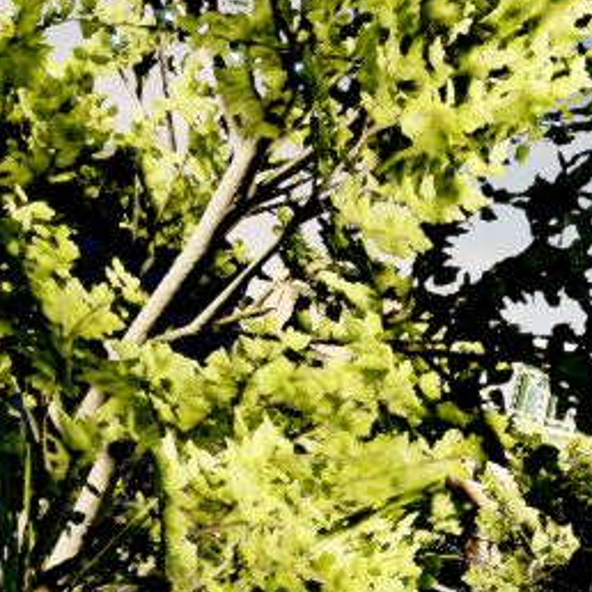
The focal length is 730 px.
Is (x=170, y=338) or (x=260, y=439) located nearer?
(x=260, y=439)

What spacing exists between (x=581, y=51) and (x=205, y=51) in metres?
4.04

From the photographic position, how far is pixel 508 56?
4.33 metres

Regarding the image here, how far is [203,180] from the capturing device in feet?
27.2

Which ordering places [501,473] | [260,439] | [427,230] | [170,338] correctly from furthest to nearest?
1. [501,473]
2. [170,338]
3. [427,230]
4. [260,439]

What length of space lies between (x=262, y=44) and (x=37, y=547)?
14.0ft

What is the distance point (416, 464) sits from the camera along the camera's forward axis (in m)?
4.75

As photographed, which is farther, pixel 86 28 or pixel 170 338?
pixel 86 28

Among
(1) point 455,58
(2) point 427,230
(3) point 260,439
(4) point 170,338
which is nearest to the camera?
(3) point 260,439

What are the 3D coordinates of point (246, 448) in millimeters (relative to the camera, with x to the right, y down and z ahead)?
(-252, 769, 4231)

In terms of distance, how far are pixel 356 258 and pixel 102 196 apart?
3239mm

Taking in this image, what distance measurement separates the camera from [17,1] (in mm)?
4930

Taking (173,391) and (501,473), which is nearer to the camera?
(173,391)

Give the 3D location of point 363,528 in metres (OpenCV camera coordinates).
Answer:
(0.42, 1.31, 4.70)

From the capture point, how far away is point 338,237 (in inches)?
190

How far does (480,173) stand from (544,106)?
0.54 meters

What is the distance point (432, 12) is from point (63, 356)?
333 cm

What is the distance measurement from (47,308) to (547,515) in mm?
30398

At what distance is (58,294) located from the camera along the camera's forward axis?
4630 mm

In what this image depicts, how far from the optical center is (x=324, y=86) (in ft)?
14.8

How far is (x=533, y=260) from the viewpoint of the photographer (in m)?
5.12

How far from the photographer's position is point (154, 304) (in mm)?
6331

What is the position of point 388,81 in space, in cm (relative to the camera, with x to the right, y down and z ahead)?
(52, -121, 392)
